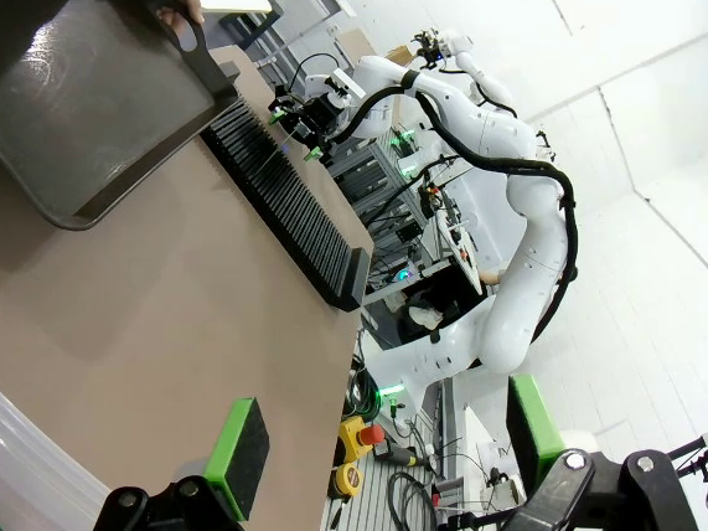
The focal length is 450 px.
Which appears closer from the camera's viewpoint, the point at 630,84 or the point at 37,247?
the point at 37,247

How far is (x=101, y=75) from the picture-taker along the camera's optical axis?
1.370 feet

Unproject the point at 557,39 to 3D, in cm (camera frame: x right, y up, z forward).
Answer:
(178.6, 197.2, 331.4)

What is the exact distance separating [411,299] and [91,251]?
2992 mm

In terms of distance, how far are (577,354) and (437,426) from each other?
7.556ft

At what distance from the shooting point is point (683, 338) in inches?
104.81

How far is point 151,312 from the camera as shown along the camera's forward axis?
17.18 inches

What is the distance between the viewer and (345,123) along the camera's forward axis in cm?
93.1

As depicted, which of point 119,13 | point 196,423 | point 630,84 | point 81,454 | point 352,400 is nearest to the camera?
point 81,454

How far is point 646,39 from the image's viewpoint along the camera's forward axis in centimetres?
308.5

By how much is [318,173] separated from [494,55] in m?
3.276

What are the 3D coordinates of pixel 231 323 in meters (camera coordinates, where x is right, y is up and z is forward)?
(-0.152, -0.072, 0.543)

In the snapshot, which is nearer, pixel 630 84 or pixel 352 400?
pixel 352 400

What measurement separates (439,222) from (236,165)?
2041 mm

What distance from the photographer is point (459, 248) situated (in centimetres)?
259.3

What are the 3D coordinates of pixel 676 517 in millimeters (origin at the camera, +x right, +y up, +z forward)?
(64, -49, 62)

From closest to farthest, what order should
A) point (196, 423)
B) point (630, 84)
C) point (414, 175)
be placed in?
point (196, 423)
point (414, 175)
point (630, 84)

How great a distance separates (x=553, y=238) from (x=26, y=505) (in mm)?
903

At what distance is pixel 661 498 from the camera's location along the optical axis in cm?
6.8

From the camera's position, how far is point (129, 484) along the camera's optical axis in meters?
0.320

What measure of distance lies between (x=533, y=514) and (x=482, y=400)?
137.13 inches

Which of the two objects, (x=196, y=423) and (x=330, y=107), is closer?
(x=196, y=423)

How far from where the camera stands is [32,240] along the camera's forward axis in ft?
1.094
